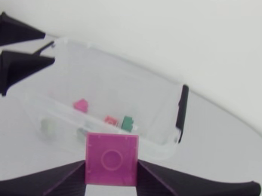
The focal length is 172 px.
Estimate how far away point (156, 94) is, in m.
0.351
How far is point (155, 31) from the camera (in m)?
0.498
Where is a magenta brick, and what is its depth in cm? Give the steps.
Location: (113, 159)
Edges: (85, 158), (136, 160)
Span in pixels = sqrt((136 - 85)**2 + (160 - 158)**2) = 51 px
True span ~ 2.8 cm
Distance = focal length * true span / span in pixels = 172 * 2.8 / 51 = 9.4 cm
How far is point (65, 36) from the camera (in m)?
0.691
